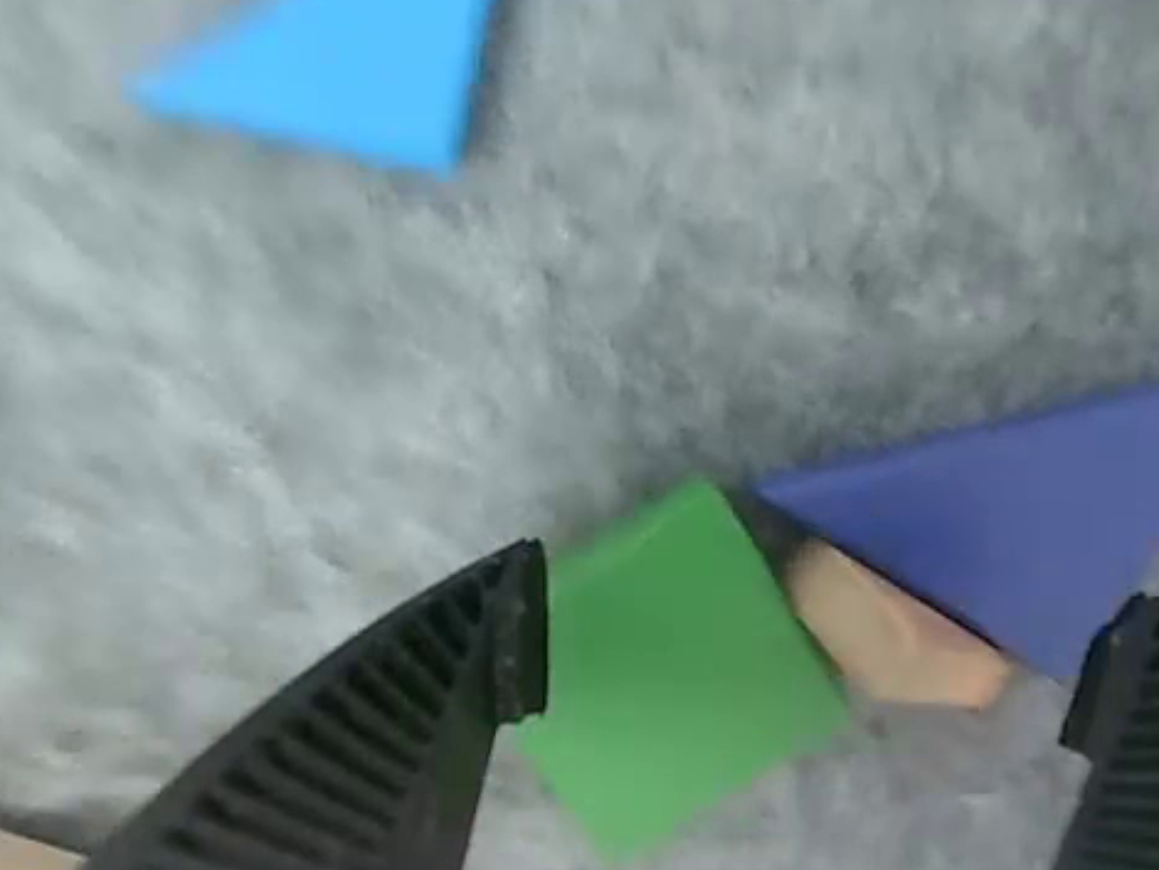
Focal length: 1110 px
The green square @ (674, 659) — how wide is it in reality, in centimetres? 3.6 centimetres
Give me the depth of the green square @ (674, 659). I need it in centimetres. 13.3 centimetres
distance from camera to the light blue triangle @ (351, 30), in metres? 0.118 metres
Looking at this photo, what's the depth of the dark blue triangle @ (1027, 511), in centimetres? 13.7 centimetres
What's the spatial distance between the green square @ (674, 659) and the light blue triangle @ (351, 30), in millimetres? 80 millimetres
